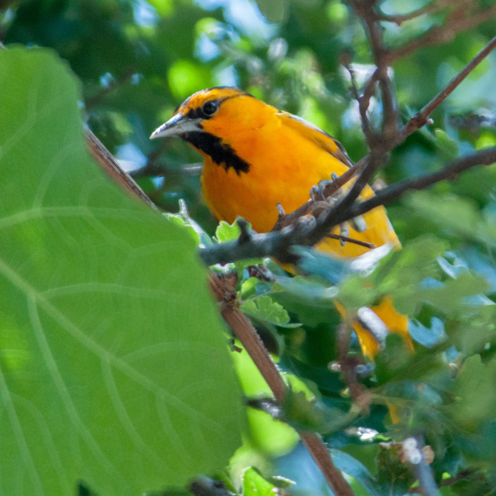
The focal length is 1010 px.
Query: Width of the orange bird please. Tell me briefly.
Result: 50 mm, roughly.
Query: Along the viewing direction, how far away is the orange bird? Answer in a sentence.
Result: The orange bird sits about 379 mm away.
